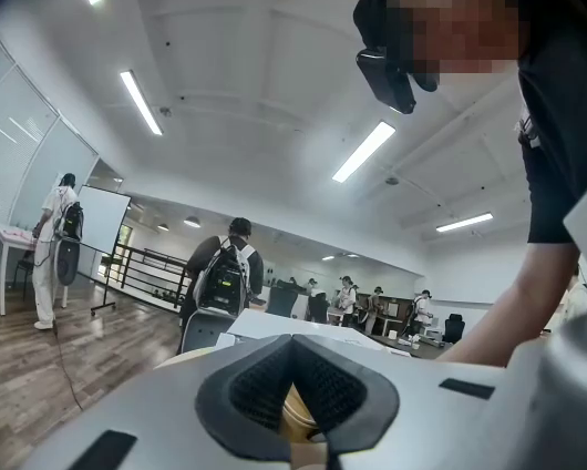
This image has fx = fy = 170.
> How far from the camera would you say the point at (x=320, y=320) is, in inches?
Somewhere near 109.2 inches.
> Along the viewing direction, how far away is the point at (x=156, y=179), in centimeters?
The camera is 312.7 centimeters from the point at (x=156, y=179).
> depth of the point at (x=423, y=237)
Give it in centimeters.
458.4 centimeters, roughly.
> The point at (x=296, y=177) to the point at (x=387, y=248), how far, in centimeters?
That's roughly 300.9 centimeters.
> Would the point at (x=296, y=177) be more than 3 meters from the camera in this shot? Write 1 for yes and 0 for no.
1
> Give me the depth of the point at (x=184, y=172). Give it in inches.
I'd say 131.1 inches.
